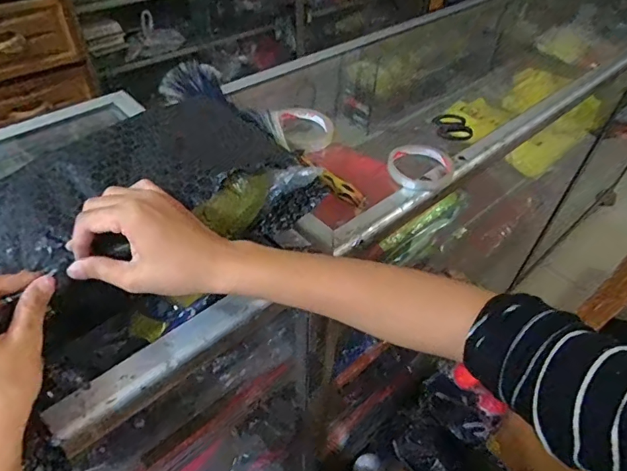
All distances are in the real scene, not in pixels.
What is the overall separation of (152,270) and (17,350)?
0.315ft

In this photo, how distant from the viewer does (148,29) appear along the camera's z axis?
182.0cm

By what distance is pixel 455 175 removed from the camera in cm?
62.7

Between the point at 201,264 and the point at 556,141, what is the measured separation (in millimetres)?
993

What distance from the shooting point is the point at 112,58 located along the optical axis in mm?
1800

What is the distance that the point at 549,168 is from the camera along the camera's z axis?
1090 millimetres

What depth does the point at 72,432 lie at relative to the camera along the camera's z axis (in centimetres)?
35.0

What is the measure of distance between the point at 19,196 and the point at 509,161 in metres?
0.928

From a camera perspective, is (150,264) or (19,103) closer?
(150,264)

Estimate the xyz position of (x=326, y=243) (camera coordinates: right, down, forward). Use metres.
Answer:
(0.015, 0.009, 0.519)

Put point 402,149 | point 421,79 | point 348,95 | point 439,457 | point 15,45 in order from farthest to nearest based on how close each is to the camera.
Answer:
point 348,95, point 421,79, point 15,45, point 439,457, point 402,149

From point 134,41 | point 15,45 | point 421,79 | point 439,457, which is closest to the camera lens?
point 439,457

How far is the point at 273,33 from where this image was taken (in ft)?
7.443

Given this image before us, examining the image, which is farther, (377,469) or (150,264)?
(377,469)

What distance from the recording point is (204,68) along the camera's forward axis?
2.199 feet

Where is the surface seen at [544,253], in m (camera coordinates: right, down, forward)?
(1.098, 0.085, 2.178)

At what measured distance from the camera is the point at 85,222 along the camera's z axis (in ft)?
1.147

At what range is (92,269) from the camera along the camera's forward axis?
35.7 centimetres

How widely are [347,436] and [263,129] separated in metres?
0.910

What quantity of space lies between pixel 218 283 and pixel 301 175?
149 millimetres

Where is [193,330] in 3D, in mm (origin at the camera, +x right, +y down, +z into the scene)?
(-104, 82, 410)

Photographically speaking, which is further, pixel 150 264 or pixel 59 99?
pixel 59 99

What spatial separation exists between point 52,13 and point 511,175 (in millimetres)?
1355
